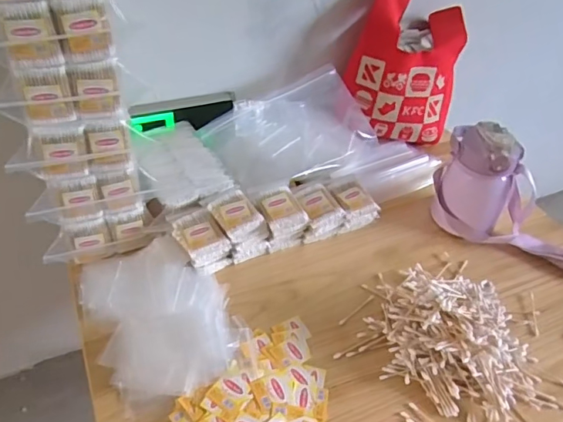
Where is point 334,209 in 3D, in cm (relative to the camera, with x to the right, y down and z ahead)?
(7.9, -0.3, 73.8)

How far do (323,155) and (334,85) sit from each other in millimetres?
159

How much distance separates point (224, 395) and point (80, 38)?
440 mm

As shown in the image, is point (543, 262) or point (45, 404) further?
point (45, 404)

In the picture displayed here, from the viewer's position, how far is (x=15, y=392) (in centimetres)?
104.2

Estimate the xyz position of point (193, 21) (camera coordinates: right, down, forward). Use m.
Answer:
(-0.149, -0.321, 0.835)

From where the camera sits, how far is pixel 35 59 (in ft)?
1.831

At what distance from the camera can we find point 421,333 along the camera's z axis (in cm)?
62.1

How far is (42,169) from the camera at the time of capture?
0.630m

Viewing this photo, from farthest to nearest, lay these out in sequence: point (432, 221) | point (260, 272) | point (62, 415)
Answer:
point (62, 415) → point (432, 221) → point (260, 272)

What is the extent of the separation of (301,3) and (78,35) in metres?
0.450

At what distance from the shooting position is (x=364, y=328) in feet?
2.185

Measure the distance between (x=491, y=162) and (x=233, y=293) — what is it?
0.417 meters

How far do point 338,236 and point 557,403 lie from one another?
1.201ft

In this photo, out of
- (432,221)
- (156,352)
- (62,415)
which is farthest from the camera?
(62,415)

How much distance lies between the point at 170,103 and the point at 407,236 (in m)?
0.477

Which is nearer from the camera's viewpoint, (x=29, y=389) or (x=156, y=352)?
(x=156, y=352)

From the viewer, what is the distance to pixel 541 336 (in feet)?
2.216

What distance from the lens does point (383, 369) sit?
615 mm

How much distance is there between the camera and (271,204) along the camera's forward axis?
72.0cm

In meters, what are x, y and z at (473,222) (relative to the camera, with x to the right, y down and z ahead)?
(0.300, 0.019, 0.773)

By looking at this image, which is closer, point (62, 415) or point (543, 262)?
point (543, 262)

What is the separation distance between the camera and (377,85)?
89.1cm
